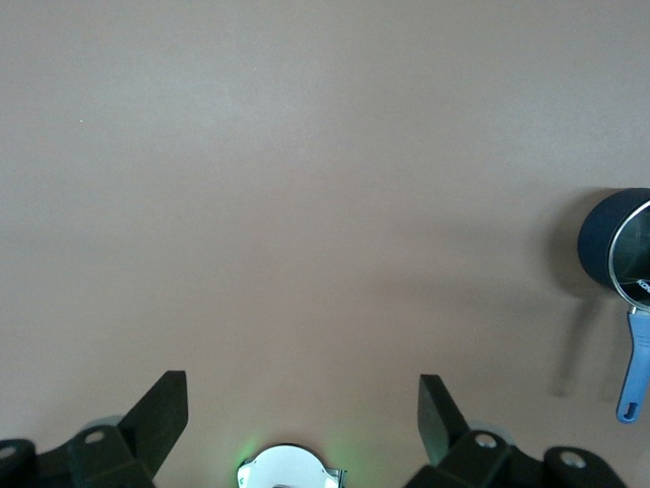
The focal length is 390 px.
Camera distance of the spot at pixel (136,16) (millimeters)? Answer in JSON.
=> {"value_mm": 577}
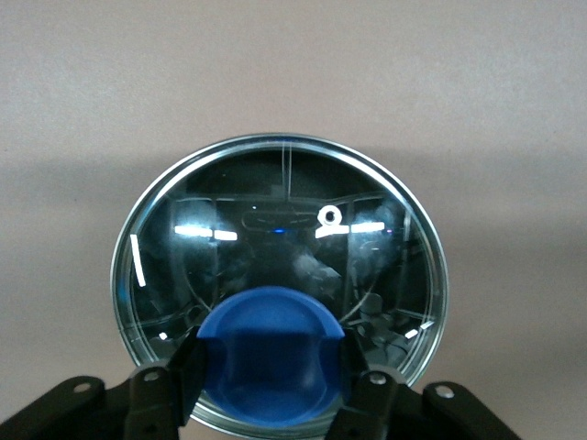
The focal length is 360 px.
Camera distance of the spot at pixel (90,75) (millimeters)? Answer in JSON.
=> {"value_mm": 235}
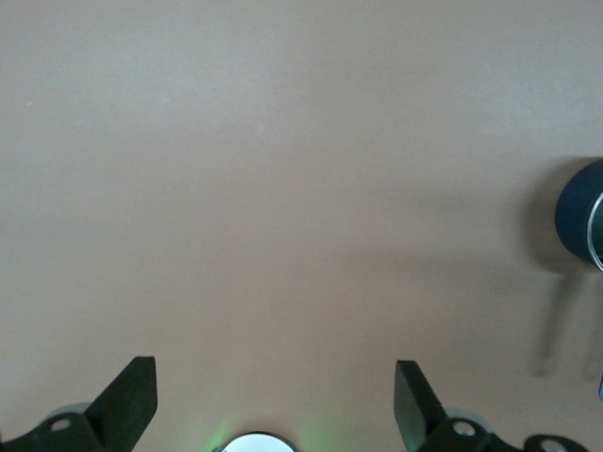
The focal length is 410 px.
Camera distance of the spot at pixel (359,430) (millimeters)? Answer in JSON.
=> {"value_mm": 705}
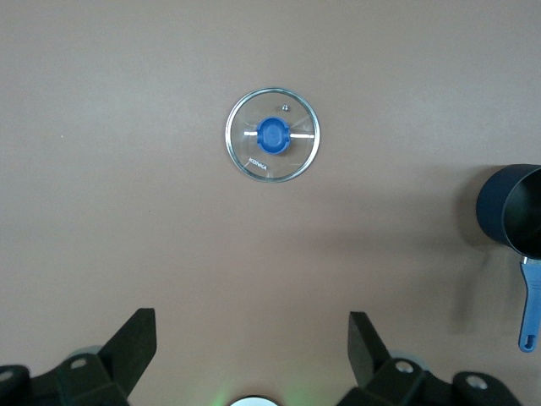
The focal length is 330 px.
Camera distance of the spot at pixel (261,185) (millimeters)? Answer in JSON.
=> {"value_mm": 628}
